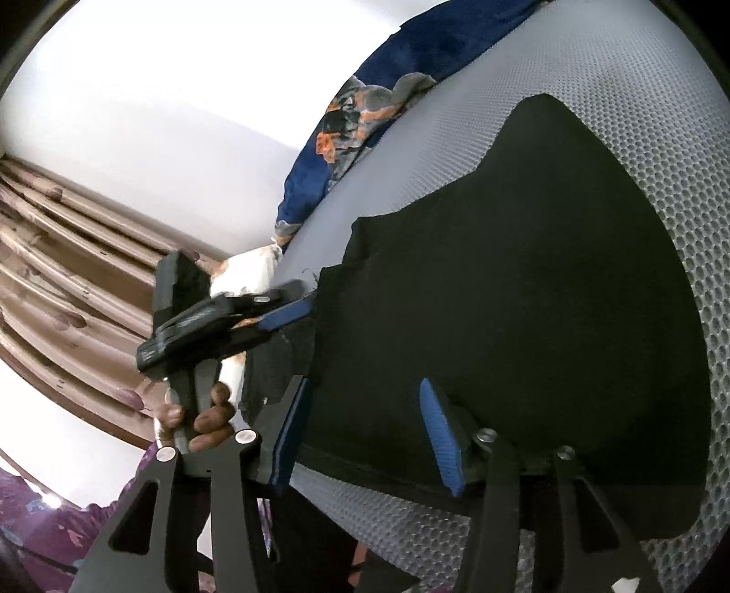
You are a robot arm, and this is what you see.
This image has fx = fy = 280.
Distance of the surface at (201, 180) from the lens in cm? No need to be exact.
76cm.

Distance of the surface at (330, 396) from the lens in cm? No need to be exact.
21cm.

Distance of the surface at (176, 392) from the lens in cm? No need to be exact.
19cm.

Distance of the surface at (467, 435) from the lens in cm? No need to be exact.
8cm.

